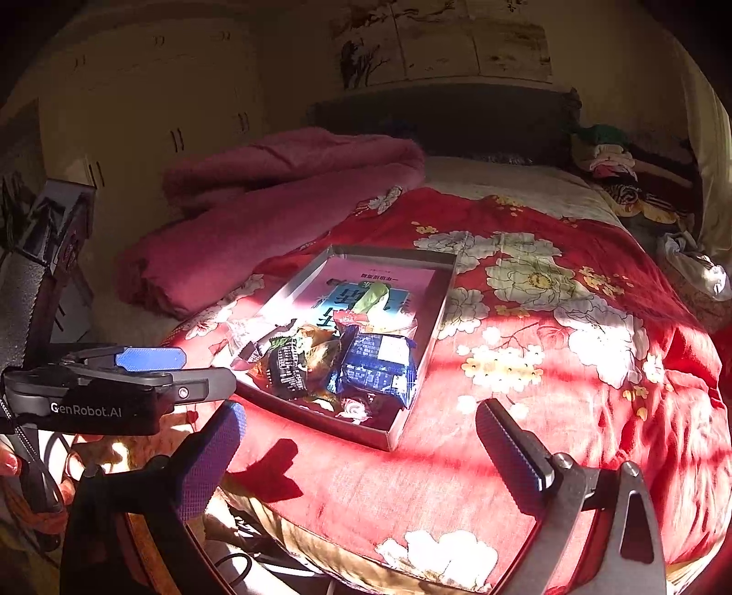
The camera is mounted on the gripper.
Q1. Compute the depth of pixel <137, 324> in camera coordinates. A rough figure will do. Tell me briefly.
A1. 0.48 metres, roughly.

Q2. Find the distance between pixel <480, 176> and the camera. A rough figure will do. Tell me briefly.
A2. Looks like 1.05 metres.

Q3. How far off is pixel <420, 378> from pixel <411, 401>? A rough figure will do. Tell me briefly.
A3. Roughly 0.03 metres.

